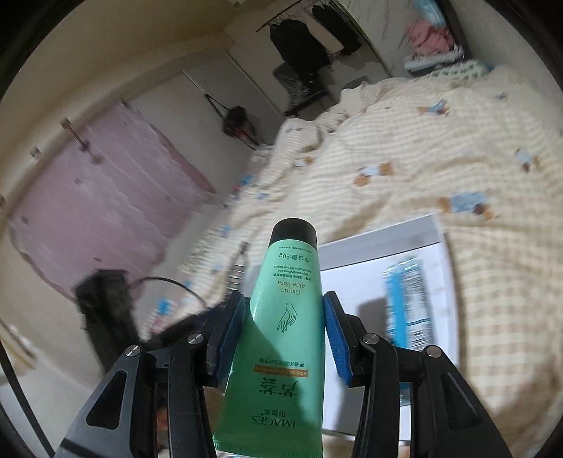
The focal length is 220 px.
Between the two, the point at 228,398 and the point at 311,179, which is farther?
the point at 311,179

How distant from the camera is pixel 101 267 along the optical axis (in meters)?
1.045

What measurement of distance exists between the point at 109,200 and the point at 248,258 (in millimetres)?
1322

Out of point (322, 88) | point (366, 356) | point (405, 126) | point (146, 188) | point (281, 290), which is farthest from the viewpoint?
point (322, 88)

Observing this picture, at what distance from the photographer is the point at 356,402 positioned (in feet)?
0.452

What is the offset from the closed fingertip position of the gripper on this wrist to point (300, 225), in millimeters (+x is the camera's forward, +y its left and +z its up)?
(24, -11, 48)

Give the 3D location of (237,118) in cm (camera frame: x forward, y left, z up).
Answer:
(182.3, 44.7, 118.1)

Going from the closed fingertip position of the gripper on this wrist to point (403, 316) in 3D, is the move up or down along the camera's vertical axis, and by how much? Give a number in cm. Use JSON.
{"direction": "down", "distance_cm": 2.2}

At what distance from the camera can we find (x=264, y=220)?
589 millimetres

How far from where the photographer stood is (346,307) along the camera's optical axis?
0.703ft

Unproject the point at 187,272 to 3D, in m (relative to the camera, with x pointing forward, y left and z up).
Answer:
(1.015, 0.484, -0.157)

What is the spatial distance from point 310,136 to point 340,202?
21.03 inches

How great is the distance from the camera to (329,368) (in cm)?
17.7

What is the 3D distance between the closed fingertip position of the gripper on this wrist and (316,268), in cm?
2.8

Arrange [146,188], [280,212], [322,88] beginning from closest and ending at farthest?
[280,212] < [146,188] < [322,88]

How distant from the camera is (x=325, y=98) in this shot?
6.447 feet

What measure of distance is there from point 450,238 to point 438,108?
0.288 meters

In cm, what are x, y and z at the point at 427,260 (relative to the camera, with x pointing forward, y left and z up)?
(18.2, -14.3, -1.9)

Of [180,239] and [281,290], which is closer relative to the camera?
[281,290]

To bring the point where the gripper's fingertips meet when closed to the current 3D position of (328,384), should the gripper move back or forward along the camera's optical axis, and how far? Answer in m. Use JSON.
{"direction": "forward", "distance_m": 0.036}

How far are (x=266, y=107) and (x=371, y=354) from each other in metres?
2.784

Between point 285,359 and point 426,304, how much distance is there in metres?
0.126

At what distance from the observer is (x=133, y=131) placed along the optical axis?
1.217m

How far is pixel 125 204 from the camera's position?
3.948ft

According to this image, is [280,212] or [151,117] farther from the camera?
[151,117]

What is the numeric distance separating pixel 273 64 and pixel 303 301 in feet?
8.981

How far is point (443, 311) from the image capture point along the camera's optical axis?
13.2 centimetres
